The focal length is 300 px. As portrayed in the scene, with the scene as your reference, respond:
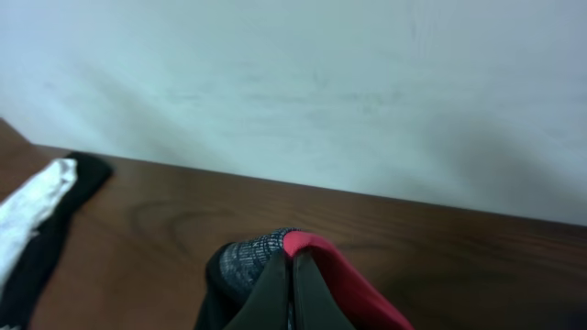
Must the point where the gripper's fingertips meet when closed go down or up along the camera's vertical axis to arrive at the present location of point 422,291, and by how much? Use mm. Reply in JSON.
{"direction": "down", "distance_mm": 85}

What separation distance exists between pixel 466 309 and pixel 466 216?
9.7cm

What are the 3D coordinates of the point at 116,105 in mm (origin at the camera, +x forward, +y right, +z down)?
(454, -267, -89)

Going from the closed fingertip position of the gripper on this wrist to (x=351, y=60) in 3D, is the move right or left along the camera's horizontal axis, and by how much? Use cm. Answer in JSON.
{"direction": "right", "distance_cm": 5.2}

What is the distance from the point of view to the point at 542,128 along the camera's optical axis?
0.228 m

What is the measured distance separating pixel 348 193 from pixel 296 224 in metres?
0.076

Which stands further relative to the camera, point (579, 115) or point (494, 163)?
point (494, 163)

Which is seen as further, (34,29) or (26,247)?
(26,247)

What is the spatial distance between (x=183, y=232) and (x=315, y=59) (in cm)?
29.3

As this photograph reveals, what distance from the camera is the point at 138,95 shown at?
410 mm

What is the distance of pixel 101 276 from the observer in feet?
1.295

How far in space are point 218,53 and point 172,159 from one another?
0.881 ft

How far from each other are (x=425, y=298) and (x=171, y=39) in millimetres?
358

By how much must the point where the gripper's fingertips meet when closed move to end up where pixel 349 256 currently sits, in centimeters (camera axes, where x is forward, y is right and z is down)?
(22.6, 6.4, 6.5)

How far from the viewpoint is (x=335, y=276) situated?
0.081 metres

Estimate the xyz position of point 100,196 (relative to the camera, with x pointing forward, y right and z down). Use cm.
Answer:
(52.1, -33.6, 5.8)

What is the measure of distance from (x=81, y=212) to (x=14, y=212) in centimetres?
13.1

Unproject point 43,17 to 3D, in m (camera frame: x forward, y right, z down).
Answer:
(0.369, -0.309, -0.183)

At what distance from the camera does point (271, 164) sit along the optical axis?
1.329ft

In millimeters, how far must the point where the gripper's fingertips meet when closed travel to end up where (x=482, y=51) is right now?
208

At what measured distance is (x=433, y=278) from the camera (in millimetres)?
282

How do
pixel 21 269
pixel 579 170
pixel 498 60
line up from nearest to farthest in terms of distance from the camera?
pixel 498 60 < pixel 579 170 < pixel 21 269

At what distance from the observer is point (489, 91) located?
0.224m

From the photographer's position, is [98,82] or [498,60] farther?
[98,82]

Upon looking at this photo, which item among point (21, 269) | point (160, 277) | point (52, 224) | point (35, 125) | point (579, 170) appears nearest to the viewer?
point (579, 170)

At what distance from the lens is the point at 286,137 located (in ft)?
1.159

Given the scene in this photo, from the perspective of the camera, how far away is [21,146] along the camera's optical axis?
0.747 meters
